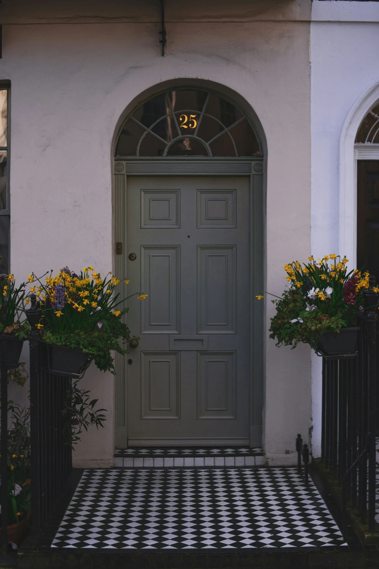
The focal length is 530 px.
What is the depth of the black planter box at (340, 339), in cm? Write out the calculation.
Opposite edges: (316, 341), (357, 338)
Actual size ≈ 27.1 cm
Size in the image = √((357 - 316)² + (341 - 338)²) = 41 px
Distance = focal length · actual size / size in the image = 530 · 27.1 / 41 = 350.3 cm
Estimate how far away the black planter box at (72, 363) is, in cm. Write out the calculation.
Opposite edges: (47, 351), (91, 360)
Actual size ≈ 30.0 cm
Size in the image = √((91 - 47)² + (360 - 351)²) = 45 px
Distance = focal length · actual size / size in the image = 530 · 30.0 / 45 = 353.3 cm
